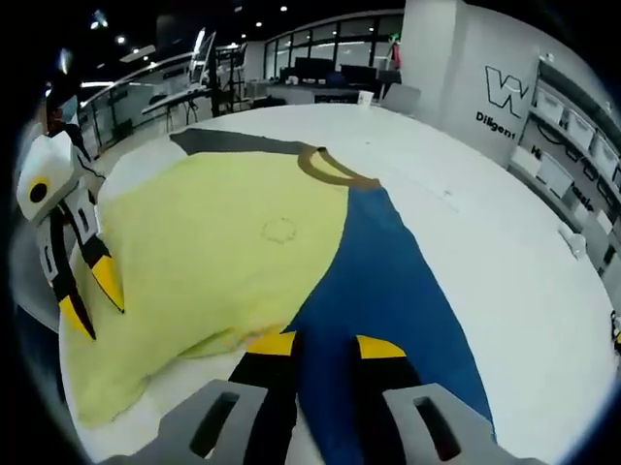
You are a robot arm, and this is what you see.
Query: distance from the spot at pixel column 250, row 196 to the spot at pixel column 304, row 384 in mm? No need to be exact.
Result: 193
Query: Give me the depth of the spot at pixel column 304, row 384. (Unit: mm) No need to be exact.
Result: 100
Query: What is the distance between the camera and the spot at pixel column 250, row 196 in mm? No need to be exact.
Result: 219
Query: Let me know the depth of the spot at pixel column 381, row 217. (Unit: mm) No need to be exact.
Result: 209
